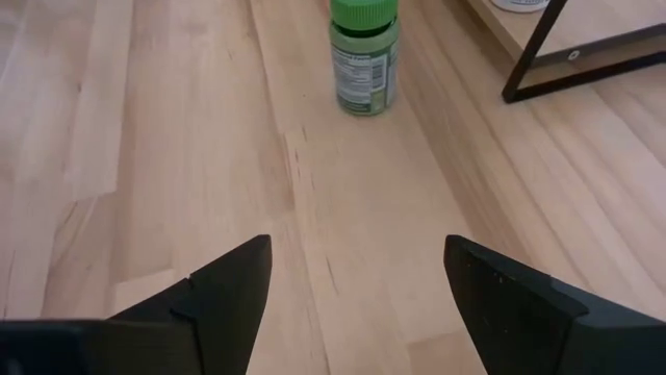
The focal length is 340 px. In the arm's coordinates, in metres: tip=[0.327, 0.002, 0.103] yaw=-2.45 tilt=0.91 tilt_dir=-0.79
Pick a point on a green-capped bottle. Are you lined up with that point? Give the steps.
Green-capped bottle: pixel (363, 57)
Spot straight below the gripper: (369, 317)
Offset right in the image ~ 0.006 m
Offset up in the image ~ 0.158 m
Image right, in the arm's axes = (cos(yaw), sin(yaw)) = (cos(-2.45), sin(-2.45)) = (-0.770, -0.638)
Image up, in the arm's axes = (-sin(yaw), cos(yaw)) = (0.638, -0.770)
Move = offset right * image right + offset up * image up = 0.006 * (-0.770, -0.638) + 0.158 * (0.638, -0.770) = (0.096, -0.125) m
Target = tip + move = (0.327, 0.002) + (0.096, -0.125) = (0.423, -0.123) m
Length of the move = sqrt(0.096**2 + (-0.125)**2) = 0.158 m
Lined up (within 0.02 m)? 0.158 >= 0.02, so no
